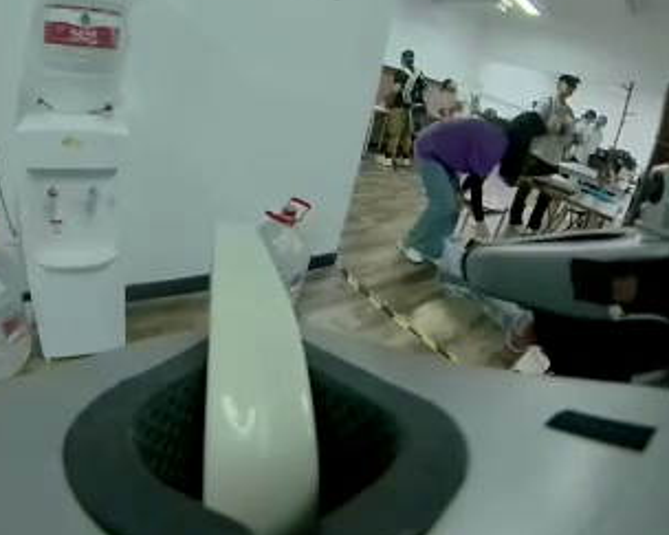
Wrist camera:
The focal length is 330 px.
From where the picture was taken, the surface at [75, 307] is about 86.3 cm away.
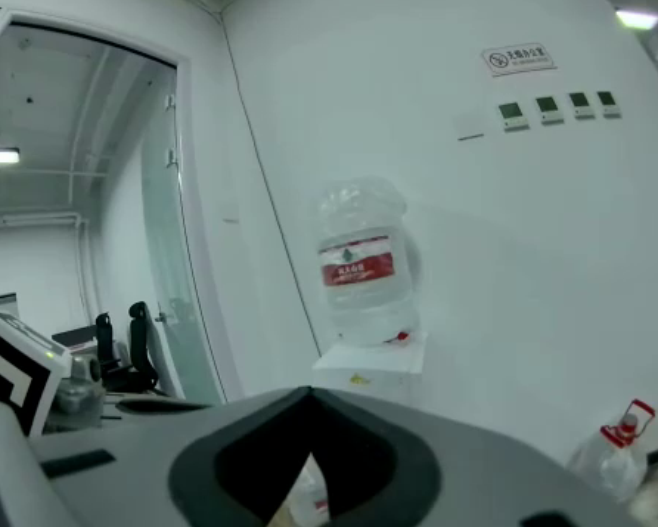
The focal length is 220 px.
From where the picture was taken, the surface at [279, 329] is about 94.0 cm away.
